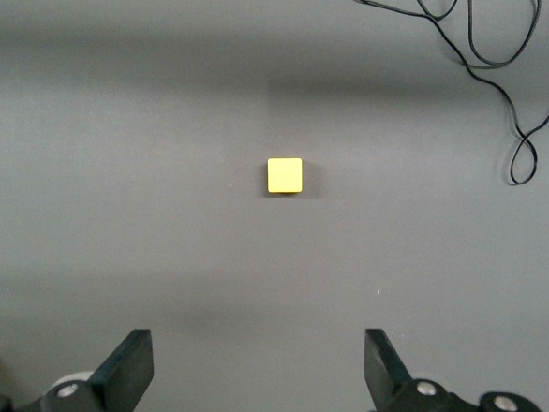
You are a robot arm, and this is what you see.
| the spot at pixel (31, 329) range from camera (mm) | 639 |
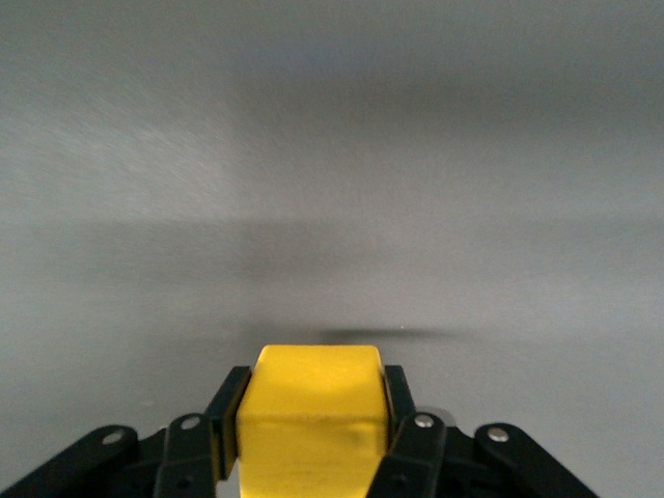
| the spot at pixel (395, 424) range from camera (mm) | 122 |
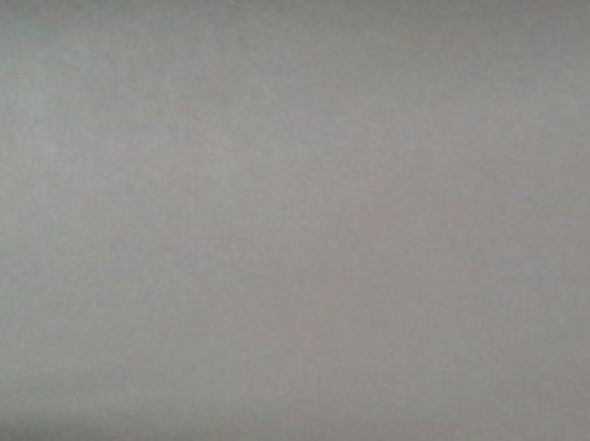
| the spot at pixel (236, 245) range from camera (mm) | 626 |
